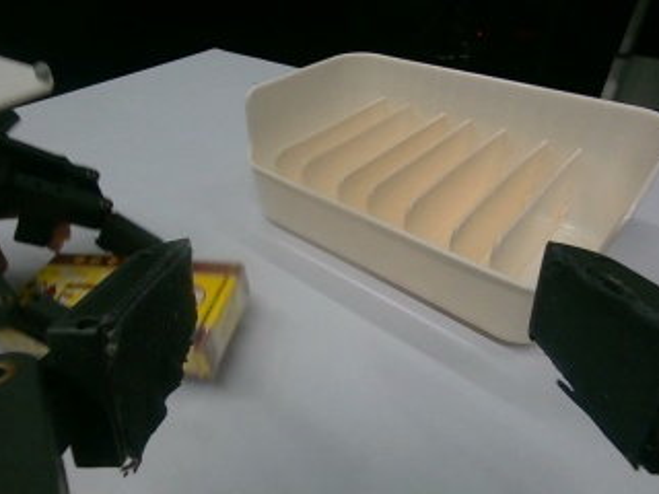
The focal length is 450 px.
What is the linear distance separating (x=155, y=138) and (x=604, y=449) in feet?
1.46

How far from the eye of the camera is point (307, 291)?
281 millimetres

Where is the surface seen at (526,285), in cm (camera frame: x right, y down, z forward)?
(9.1, 1.8, 21.0)

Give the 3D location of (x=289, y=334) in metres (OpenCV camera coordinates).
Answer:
(-0.023, 0.050, 0.253)

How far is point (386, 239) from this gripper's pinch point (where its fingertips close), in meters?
0.14

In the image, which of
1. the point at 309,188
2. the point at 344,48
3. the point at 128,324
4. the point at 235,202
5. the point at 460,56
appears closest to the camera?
the point at 128,324

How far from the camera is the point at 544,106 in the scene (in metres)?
0.29

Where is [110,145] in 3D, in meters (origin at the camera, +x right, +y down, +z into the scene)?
(-0.224, -0.104, 0.449)

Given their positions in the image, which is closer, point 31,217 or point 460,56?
point 31,217

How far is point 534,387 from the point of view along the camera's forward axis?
0.739 feet

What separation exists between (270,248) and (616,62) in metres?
1.65

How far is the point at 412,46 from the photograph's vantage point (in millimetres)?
1597

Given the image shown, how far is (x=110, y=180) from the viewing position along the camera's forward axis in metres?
0.40

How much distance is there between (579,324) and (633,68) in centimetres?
180.9

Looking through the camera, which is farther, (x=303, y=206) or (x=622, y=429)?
(x=303, y=206)

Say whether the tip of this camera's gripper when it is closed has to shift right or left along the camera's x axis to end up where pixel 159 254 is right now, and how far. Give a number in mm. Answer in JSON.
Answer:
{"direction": "left", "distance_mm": 37}

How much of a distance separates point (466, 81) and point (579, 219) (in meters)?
0.12

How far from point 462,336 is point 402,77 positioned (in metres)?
0.21

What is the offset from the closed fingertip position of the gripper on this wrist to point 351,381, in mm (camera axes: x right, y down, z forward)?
(5, 63, 116)

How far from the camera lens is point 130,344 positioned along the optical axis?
66mm

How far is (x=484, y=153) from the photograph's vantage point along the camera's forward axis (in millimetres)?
296

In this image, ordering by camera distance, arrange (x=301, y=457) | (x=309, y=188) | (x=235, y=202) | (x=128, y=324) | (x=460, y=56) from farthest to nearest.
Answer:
(x=460, y=56), (x=235, y=202), (x=309, y=188), (x=301, y=457), (x=128, y=324)

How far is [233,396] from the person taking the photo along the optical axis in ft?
0.73

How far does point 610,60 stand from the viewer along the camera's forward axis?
1.57 meters

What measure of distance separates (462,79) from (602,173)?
0.11 metres

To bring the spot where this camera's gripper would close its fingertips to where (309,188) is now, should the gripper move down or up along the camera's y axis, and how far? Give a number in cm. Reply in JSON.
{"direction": "up", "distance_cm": 4.4}

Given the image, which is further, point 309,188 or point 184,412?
point 309,188
